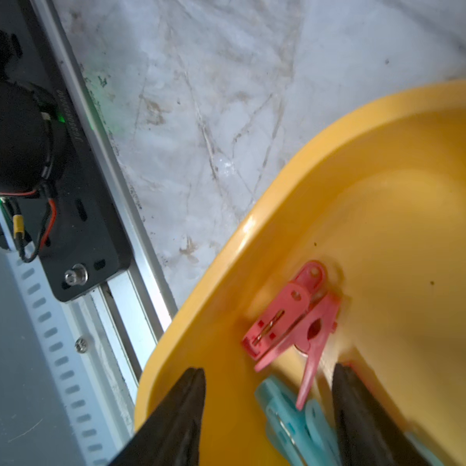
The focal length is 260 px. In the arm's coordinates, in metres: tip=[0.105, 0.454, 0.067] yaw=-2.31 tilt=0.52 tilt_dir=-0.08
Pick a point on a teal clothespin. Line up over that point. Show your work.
Teal clothespin: at (302, 435)
Where the gripper would land: (293, 342)
Error right in the image ≈ 0.005 m
Error up in the image ≈ -0.041 m
Image right, in the arm's axes = (cos(yaw), sin(yaw)) = (cos(-2.31), sin(-2.31)) = (-0.674, -0.739)
Image up, in the arm's axes = (-sin(yaw), cos(yaw)) = (0.739, -0.674)
Move = error right · image right + error up · image up = 0.005 · (-0.674, -0.739) + (-0.041) · (0.739, -0.674) = (-0.034, 0.024) m
Target = tip + move = (0.105, 0.454) + (-0.034, 0.024) = (0.071, 0.478) m
Distance to move = √((-0.034)² + 0.024²) = 0.042 m
Lined up already (within 0.02 m)? 0.042 ≥ 0.02, so no
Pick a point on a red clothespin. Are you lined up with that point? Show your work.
Red clothespin: at (289, 306)
Where the gripper would land: (293, 342)
Error right in the image ≈ -0.002 m
Error up in the image ≈ 0.016 m
Image right, in the arm's axes = (cos(yaw), sin(yaw)) = (cos(-2.31), sin(-2.31)) = (-0.674, -0.739)
Image up, in the arm's axes = (-sin(yaw), cos(yaw)) = (0.739, -0.674)
Move = error right · image right + error up · image up = -0.002 · (-0.674, -0.739) + 0.016 · (0.739, -0.674) = (0.013, -0.009) m
Target = tip + move = (0.105, 0.454) + (0.013, -0.009) = (0.118, 0.445) m
Distance to move = √(0.013² + (-0.009)²) = 0.016 m
Lined up (within 0.02 m)? 0.016 < 0.02, so yes
